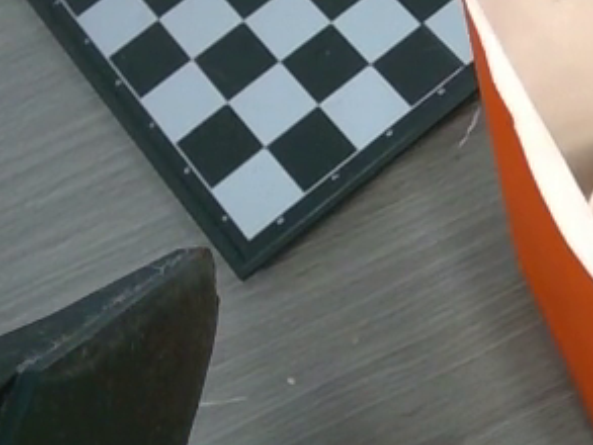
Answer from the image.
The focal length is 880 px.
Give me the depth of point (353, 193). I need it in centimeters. Its depth is about 46.3 cm.
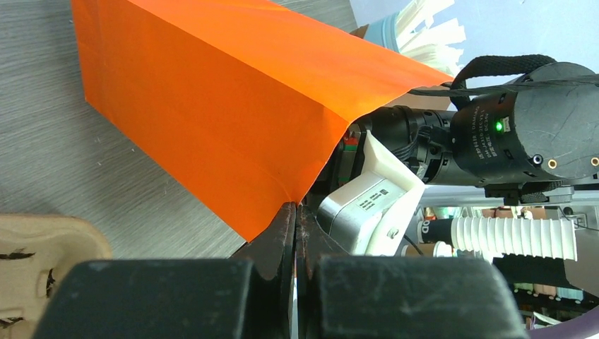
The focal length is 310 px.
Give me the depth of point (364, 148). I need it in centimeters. Its depth is about 17.1 cm.
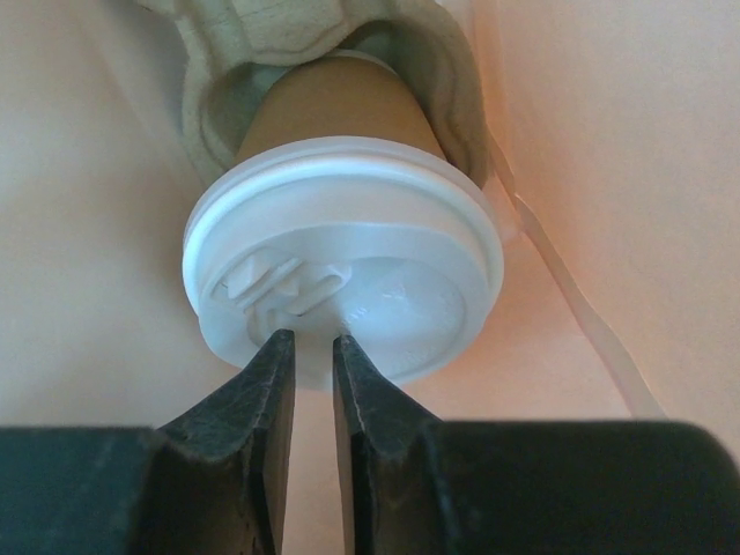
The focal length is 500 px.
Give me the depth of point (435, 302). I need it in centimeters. Its depth is about 15.2 cm.
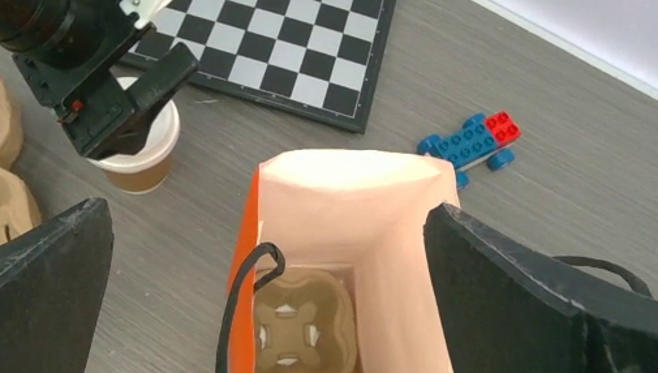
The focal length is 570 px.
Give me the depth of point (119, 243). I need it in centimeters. Its depth is about 53.0 cm.
